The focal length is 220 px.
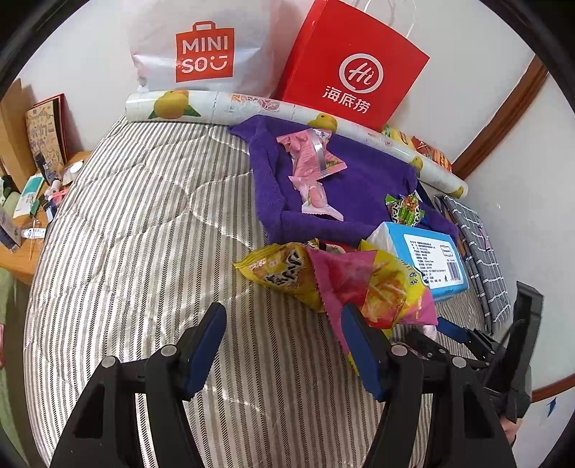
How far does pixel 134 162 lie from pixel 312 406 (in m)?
0.336

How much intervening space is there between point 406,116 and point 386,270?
56.8 centimetres

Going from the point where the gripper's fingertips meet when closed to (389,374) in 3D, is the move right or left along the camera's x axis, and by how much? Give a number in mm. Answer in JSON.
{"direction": "right", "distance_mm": 39}

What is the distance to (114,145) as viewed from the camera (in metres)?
0.224

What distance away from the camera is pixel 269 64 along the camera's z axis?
270 mm

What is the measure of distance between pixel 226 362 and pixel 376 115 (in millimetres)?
478

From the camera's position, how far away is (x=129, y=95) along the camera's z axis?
0.217 metres

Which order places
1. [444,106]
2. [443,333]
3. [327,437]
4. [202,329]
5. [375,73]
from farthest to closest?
1. [444,106]
2. [375,73]
3. [443,333]
4. [327,437]
5. [202,329]

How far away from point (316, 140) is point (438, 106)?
0.509m

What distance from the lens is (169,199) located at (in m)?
0.214

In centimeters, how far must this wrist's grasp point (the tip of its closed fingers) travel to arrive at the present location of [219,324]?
4.1

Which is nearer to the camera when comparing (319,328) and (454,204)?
(319,328)

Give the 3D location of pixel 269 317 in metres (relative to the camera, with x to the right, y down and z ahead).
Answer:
(-0.012, 0.059, 0.188)

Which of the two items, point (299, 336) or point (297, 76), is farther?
point (297, 76)

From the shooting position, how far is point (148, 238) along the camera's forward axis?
18.4 centimetres

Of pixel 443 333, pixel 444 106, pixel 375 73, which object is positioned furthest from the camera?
pixel 444 106

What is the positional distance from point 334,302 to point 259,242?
0.339 feet

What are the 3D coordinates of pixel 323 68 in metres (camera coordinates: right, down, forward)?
(0.069, -0.309, 0.278)

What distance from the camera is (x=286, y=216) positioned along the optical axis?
0.648ft

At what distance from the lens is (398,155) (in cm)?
38.6

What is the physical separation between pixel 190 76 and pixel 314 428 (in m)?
0.457

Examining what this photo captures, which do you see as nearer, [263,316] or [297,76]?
[263,316]

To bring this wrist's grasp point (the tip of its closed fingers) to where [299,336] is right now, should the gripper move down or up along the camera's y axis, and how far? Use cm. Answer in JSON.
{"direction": "down", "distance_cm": 4.1}

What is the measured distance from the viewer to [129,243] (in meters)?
0.174

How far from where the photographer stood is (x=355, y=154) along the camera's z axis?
36.4 cm

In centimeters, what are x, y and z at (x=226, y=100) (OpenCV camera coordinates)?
(-8.5, -22.3, 26.7)

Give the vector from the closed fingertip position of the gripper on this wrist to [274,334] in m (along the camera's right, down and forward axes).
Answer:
(-0.007, 0.037, 0.049)
